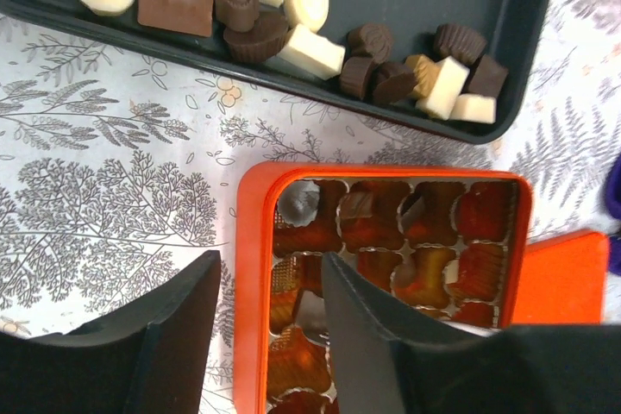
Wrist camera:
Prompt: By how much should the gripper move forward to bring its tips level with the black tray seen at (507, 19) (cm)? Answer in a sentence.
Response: To be level with the black tray seen at (507, 19), the gripper must still advance 20.1 cm.

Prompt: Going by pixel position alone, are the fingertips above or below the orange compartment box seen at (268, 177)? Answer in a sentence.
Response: In the image, the fingertips are below the orange compartment box seen at (268, 177).

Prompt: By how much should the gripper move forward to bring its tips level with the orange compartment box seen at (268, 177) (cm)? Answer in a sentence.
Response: To be level with the orange compartment box seen at (268, 177), the gripper must still advance 5.3 cm.

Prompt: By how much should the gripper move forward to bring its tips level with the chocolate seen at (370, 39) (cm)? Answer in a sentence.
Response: To be level with the chocolate seen at (370, 39), the gripper must still advance 14.2 cm.

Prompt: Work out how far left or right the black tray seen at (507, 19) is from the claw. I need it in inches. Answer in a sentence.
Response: The off-center distance of the black tray seen at (507, 19) from the gripper centerline is 6.8 in right.

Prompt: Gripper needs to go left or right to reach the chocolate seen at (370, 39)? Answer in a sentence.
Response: Horizontally, the chocolate seen at (370, 39) is offset from the gripper to the right.

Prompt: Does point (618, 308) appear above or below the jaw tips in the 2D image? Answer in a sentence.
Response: In the 2D image, point (618, 308) is below the jaw tips.

